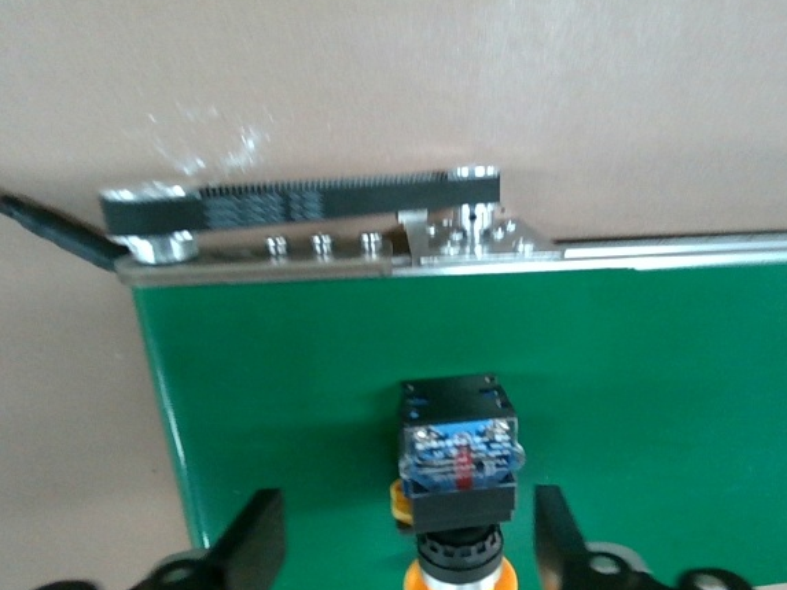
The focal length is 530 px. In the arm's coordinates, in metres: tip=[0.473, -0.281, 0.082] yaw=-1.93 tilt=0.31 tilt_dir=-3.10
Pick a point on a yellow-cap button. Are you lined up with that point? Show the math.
Yellow-cap button: at (460, 453)
Spot straight below the gripper: (410, 507)
Offset right in the picture ≈ 0.014 m
Offset up in the picture ≈ 0.021 m
Picture right, in the arm's axes = (cos(yaw), sin(yaw)) = (cos(-1.93), sin(-1.93)) = (-0.352, -0.936)
Picture up, in the arm's axes = (-sin(yaw), cos(yaw)) = (0.936, -0.352)
Move = offset right * picture right + offset up * picture up = 0.014 * (-0.352, -0.936) + 0.021 * (0.936, -0.352) = (0.015, -0.020) m
Goal = tip + move = (0.473, -0.281) + (0.015, -0.020) = (0.488, -0.301) m
Length of the move = sqrt(0.015^2 + (-0.020)^2) = 0.025 m
Lined up (within 0.02 m)? 0.025 >= 0.02, so no
